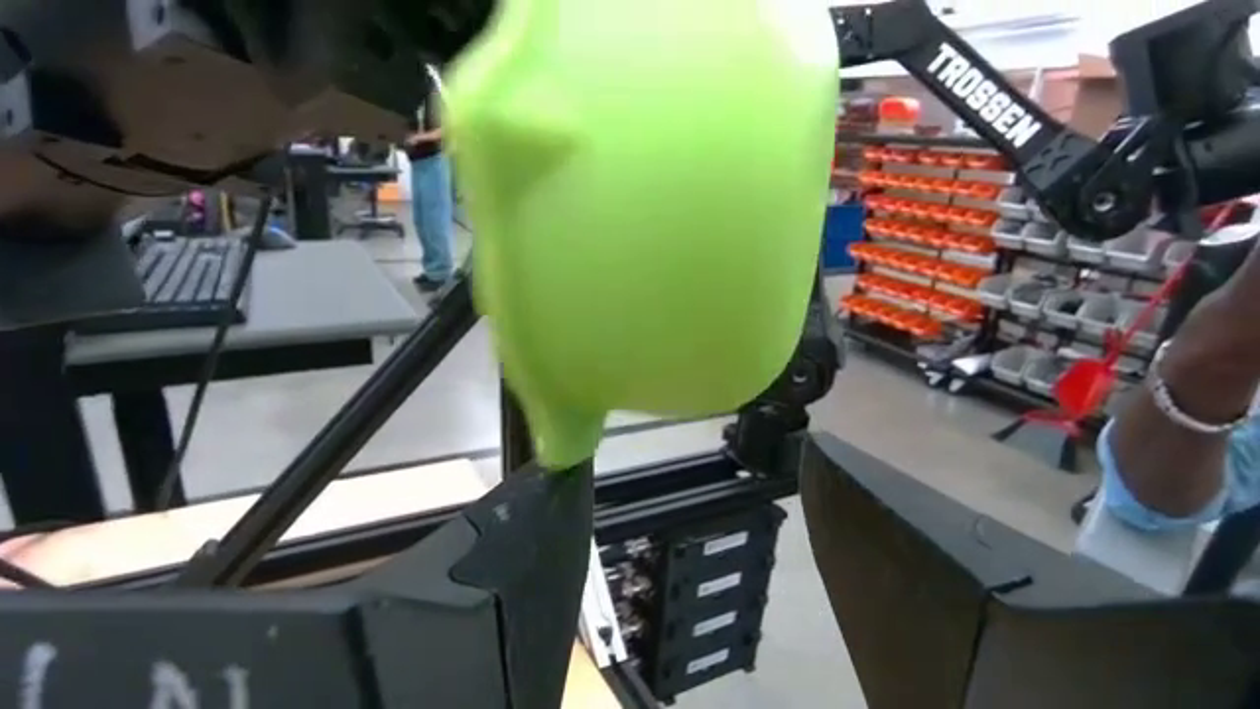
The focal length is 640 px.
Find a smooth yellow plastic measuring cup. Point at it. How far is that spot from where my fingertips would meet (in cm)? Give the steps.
Where the fingertips would meet: at (694, 472), depth ≈ 11.0 cm
Smooth yellow plastic measuring cup: at (640, 111), depth ≈ 5.9 cm
Ahead = object depth - fingertip depth = 5.9 - 11.0 = -5.1 cm
Right of the fingertips ≈ -1.0 cm
Down from the fingertips ≈ -4.2 cm
Total distance = sqrt(ahead^2 + right^2 + down^2) = sqrt((-5.1)^2 + (-1.0)^2 + (-4.2)^2) = 6.7 cm
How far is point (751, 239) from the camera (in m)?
0.06
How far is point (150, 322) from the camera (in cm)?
66.7
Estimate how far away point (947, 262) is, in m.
3.72
